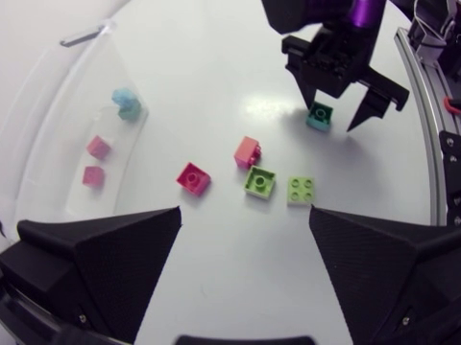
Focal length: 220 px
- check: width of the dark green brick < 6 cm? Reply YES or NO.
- YES
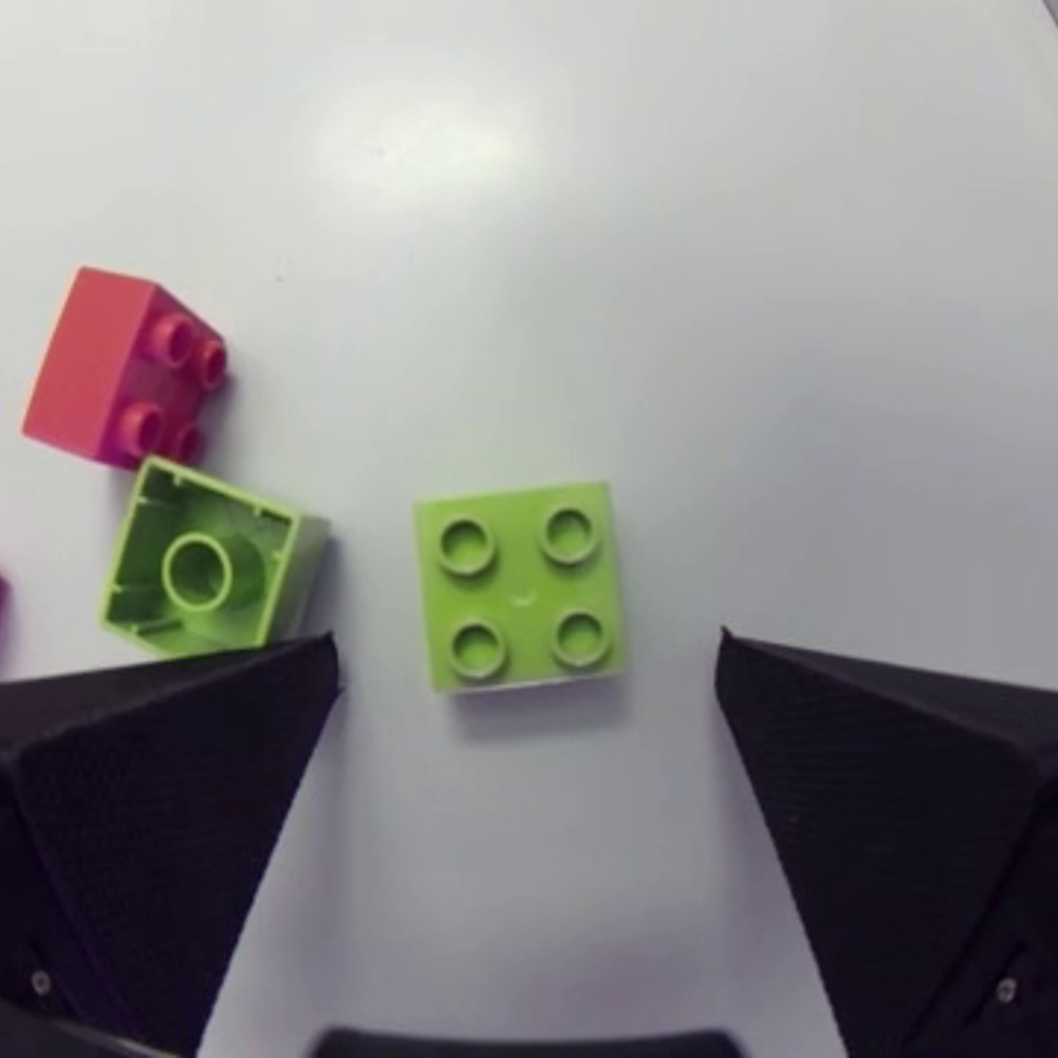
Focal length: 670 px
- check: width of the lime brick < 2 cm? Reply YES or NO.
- NO
